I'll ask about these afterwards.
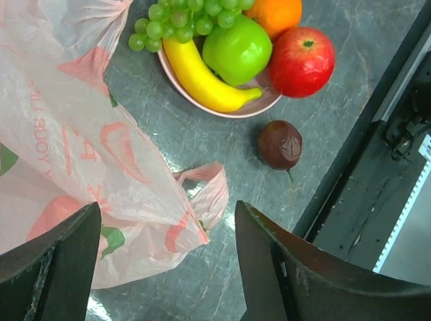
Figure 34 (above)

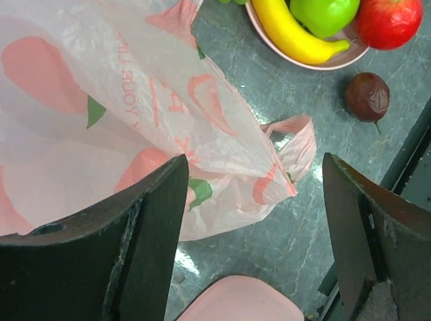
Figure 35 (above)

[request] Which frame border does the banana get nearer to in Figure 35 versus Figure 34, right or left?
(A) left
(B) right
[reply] (B) right
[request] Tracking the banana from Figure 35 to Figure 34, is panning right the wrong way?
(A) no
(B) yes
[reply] (B) yes
